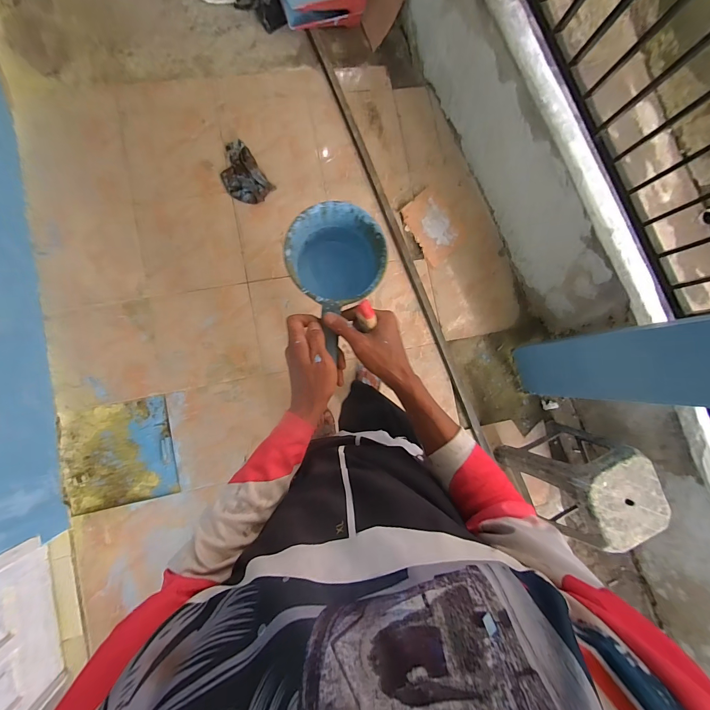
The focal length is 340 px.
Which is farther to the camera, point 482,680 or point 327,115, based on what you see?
point 327,115

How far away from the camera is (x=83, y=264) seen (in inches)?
52.79

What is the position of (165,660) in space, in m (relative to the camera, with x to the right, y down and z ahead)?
(-0.128, 0.206, 0.229)

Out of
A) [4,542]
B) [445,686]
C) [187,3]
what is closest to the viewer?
[445,686]

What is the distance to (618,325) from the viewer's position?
125.3 cm

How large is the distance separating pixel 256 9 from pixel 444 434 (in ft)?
6.417

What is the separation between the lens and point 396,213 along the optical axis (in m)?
1.540

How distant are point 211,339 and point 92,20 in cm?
144.8

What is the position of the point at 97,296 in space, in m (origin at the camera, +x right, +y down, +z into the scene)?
(-1.028, -0.232, 1.352)

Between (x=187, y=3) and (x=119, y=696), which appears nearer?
(x=119, y=696)

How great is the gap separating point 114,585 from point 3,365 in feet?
2.993

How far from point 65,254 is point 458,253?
1.656m

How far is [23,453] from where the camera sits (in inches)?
45.36

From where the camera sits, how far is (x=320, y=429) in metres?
1.396

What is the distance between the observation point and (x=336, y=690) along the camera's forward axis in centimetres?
18.4

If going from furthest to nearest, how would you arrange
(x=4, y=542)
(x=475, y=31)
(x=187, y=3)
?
(x=187, y=3), (x=475, y=31), (x=4, y=542)

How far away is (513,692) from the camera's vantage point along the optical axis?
0.184 metres

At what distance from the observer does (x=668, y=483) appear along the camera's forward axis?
4.129 feet

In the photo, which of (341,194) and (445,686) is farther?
(341,194)

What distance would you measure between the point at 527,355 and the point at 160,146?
1919mm

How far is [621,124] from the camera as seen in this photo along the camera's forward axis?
190.8 centimetres

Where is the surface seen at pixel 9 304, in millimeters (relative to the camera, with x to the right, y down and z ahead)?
(-1211, -176, 1189)

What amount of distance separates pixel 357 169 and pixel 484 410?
1.223 meters
